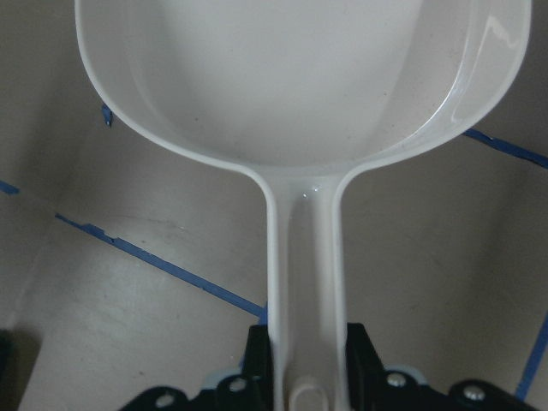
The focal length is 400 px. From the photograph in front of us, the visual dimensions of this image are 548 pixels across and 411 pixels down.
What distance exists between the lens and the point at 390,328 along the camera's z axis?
0.373 m

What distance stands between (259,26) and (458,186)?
24.2 centimetres

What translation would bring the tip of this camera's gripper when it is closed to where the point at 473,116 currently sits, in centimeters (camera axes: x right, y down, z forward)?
(7.9, -10.0, 2.3)

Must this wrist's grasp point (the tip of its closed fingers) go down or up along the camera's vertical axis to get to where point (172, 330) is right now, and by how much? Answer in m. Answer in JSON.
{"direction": "down", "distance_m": 0.067}

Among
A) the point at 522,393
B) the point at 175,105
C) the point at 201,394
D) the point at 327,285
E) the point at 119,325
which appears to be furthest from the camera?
the point at 119,325

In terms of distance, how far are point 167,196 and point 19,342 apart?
223 millimetres

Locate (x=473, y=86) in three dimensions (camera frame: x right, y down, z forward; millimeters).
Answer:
(107, -65, 214)

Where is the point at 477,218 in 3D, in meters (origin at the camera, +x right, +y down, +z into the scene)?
(0.187, 0.011, 0.368)

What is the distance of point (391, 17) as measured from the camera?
23.8cm

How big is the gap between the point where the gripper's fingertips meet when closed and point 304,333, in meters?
0.008

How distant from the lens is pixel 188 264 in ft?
1.323

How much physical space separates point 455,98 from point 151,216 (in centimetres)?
30.4

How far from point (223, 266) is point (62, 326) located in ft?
0.604

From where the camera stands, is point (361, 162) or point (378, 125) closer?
point (361, 162)

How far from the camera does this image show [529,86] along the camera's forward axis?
369 mm

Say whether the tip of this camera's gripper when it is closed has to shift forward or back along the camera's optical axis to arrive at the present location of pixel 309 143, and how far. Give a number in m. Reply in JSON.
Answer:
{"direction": "forward", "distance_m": 0.074}

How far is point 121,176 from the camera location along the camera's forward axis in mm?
418

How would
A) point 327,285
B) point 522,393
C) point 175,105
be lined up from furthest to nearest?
point 522,393 → point 175,105 → point 327,285

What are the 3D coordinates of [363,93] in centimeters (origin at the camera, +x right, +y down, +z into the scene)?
(5.3, -6.8, 23.7)

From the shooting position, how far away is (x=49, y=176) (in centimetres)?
42.8

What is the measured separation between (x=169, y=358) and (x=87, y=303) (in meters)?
0.104

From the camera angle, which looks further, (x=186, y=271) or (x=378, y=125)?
(x=186, y=271)

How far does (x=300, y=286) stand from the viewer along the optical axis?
167 mm

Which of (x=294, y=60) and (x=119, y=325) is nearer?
(x=294, y=60)

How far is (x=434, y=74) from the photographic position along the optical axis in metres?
0.231

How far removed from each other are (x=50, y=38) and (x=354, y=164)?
417mm

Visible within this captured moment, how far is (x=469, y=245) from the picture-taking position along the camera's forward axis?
0.367 meters
